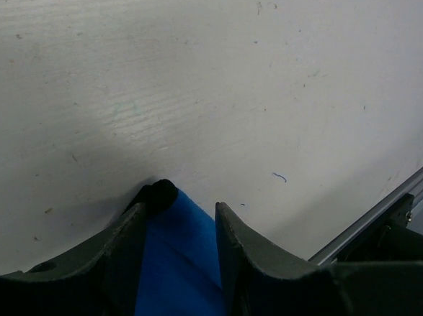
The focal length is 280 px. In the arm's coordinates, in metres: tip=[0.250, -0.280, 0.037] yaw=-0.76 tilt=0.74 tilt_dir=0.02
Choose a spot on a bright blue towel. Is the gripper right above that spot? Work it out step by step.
Bright blue towel: pixel (177, 272)
Spot straight below the gripper: (159, 187)
Gap right in the picture: about 0.005 m
Gap up in the picture: about -0.057 m
Picture right, in the arm's axes = (cos(yaw), sin(yaw)) = (cos(-0.76), sin(-0.76)) = (0.725, -0.689)
Picture up, in the arm's axes = (-sin(yaw), cos(yaw)) = (0.689, 0.725)
Move = gap right * picture right + gap up * picture up = 0.005 * (0.725, -0.689) + (-0.057) * (0.689, 0.725) = (-0.036, -0.045) m
New position = tip + move = (0.250, -0.280) + (-0.036, -0.045) = (0.214, -0.325) m
Distance to move = sqrt((-0.036)^2 + (-0.045)^2) = 0.058 m
Lined up (within 0.02 m)? 0.058 >= 0.02, so no
